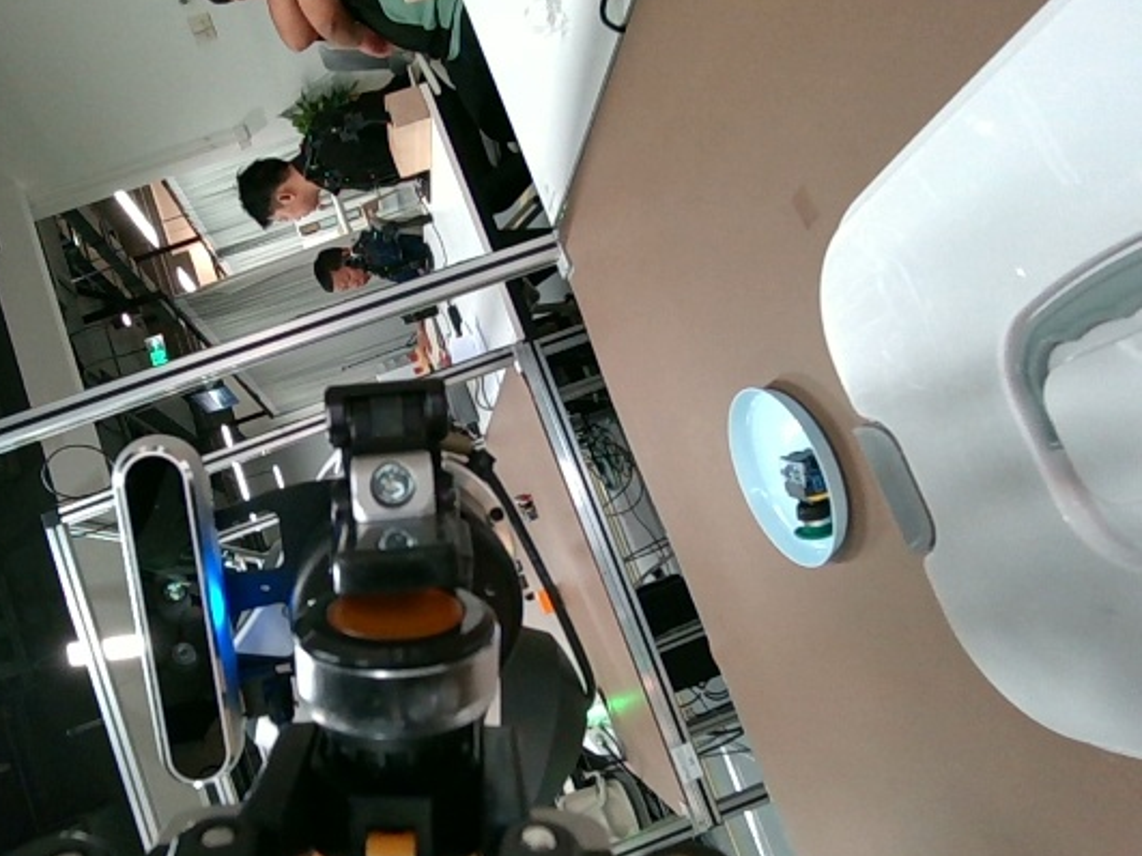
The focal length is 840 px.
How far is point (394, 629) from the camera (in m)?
0.142
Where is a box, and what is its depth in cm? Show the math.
Pixel: (407, 132)
Edge pixels: (405, 89), (415, 174)
Span in pixels = √((415 - 405)² + (174 - 89)²) = 86 px
Real span ≈ 23.5 cm
Distance from the camera = focal length × real span / span in pixels = 840 × 23.5 / 86 = 229.5 cm
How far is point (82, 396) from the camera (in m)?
1.297
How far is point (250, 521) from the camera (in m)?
0.323
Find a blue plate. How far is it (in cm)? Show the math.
Pixel: (771, 426)
Edge pixels: (760, 391), (818, 564)
Span in pixels = √((818 - 760)² + (564 - 391)²) = 182 px
Real span ≈ 17.7 cm
Distance from the camera = focal length × real span / span in pixels = 840 × 17.7 / 182 = 81.7 cm
